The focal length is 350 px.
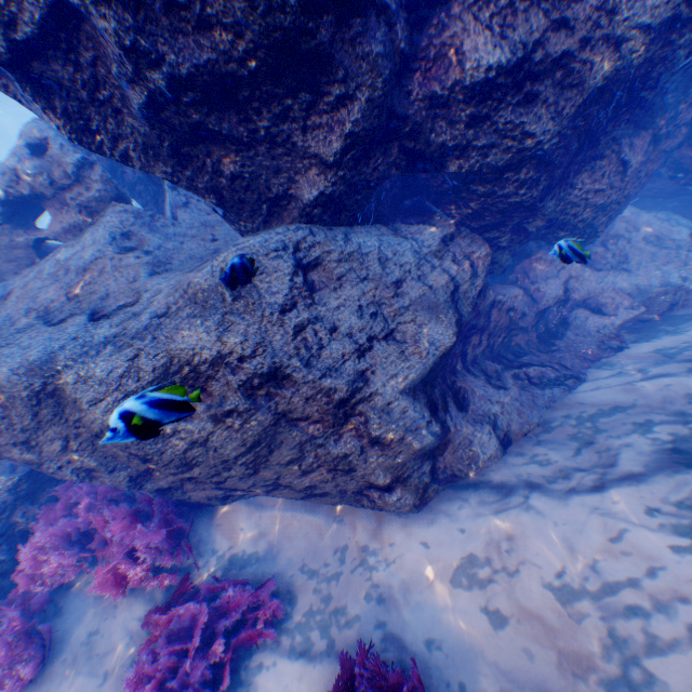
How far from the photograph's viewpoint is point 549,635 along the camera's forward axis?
2852 millimetres

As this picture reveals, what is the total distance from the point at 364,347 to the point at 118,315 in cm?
283

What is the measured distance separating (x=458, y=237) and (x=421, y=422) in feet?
9.17

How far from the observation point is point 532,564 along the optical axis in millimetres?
3324

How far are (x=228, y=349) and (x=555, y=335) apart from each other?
630 cm

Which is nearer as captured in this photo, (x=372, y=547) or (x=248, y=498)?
(x=372, y=547)

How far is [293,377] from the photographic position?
3.79 metres

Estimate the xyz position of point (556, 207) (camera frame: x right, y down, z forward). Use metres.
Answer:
(3.14, -2.08, 5.17)

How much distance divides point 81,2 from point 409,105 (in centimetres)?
273

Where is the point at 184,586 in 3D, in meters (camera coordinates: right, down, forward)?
(-2.14, 3.19, 4.59)

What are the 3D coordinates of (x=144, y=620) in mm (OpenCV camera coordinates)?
(-2611, 3549, 4480)

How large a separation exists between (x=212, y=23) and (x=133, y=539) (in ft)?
18.9

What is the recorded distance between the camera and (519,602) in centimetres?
315

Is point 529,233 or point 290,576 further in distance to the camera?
point 529,233

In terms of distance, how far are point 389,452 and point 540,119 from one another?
13.2 ft

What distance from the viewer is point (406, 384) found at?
4191mm

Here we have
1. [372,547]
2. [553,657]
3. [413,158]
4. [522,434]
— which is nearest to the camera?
[553,657]

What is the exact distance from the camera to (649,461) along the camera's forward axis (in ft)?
12.0

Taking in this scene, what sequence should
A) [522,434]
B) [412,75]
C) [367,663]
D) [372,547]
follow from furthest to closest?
[522,434] → [372,547] → [412,75] → [367,663]

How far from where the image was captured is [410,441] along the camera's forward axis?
167 inches

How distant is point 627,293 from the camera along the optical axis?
689 cm

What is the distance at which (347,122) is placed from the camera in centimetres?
332

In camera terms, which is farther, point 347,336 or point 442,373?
point 442,373
